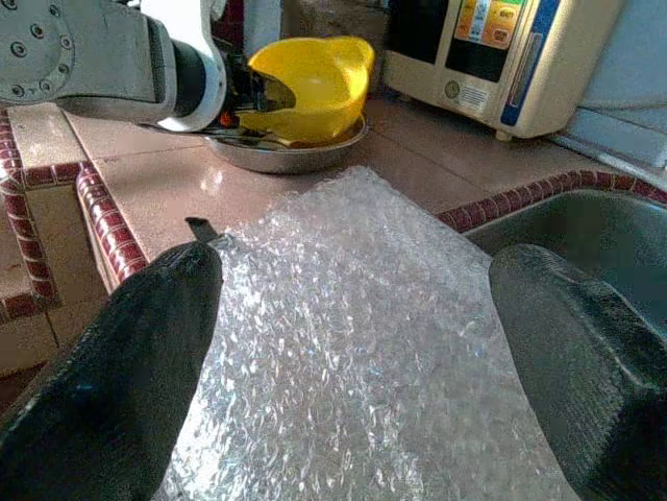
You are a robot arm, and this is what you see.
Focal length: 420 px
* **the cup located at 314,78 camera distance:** 0.401 m
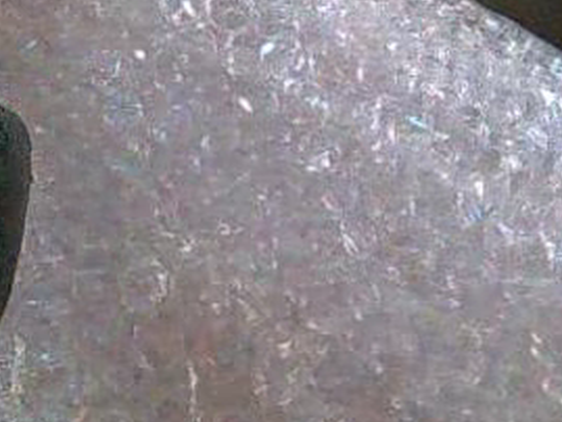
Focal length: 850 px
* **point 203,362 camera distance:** 0.158 m
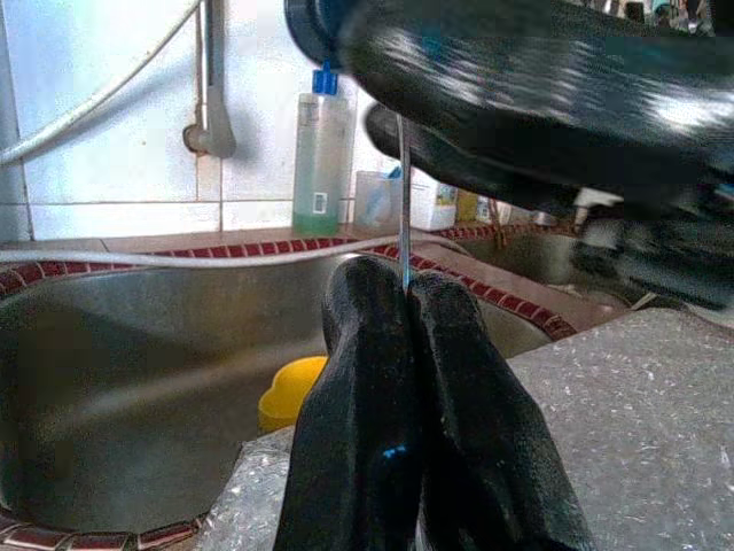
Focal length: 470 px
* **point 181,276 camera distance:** 0.454 m
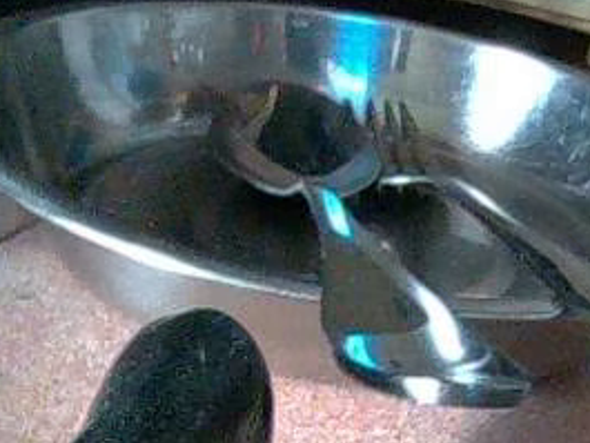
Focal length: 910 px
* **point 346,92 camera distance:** 0.253 m
